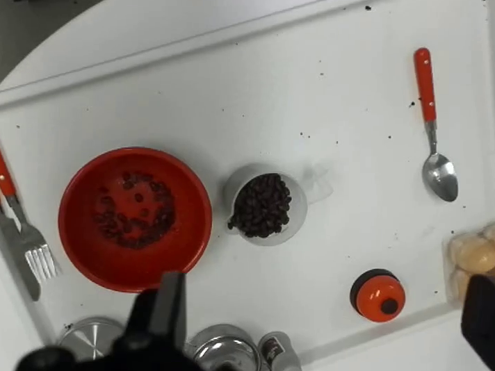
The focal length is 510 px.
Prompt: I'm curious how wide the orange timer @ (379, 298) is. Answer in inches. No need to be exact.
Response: About 3 inches.

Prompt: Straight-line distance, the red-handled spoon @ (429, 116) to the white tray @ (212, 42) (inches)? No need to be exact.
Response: About 11 inches.

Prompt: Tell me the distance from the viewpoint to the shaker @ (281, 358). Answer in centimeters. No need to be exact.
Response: About 64 centimeters.

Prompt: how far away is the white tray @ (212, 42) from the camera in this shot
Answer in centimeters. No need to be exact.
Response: About 55 centimeters.

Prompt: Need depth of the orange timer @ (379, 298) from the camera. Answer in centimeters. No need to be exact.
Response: About 65 centimeters.

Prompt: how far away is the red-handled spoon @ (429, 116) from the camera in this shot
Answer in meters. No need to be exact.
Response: About 0.63 meters.

